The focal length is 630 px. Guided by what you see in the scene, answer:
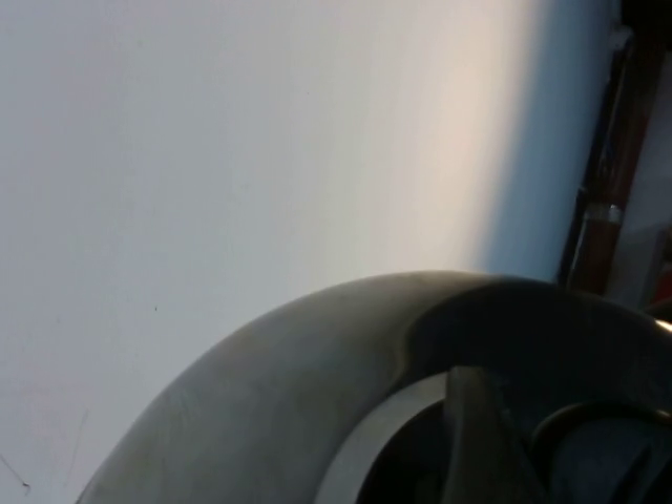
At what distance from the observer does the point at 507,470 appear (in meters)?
0.08
